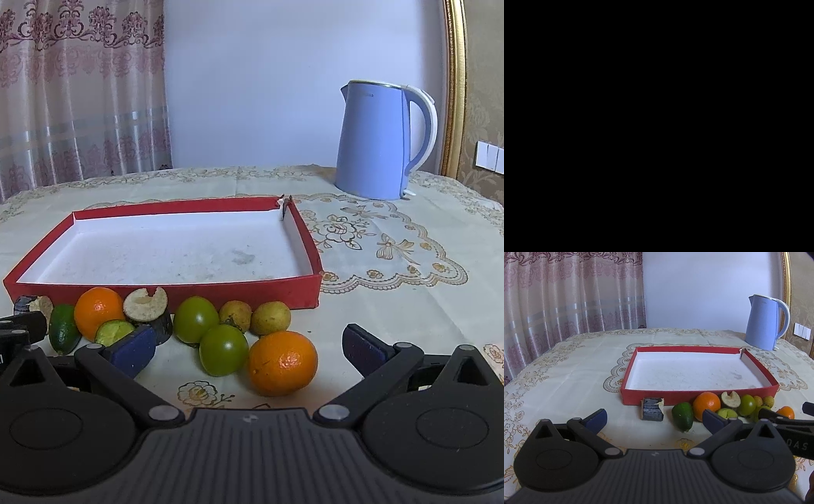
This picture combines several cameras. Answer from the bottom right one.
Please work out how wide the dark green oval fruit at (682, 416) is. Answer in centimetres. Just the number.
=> 2.9
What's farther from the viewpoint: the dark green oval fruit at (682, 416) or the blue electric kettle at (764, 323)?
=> blue electric kettle
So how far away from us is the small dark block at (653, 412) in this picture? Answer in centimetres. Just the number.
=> 19.6
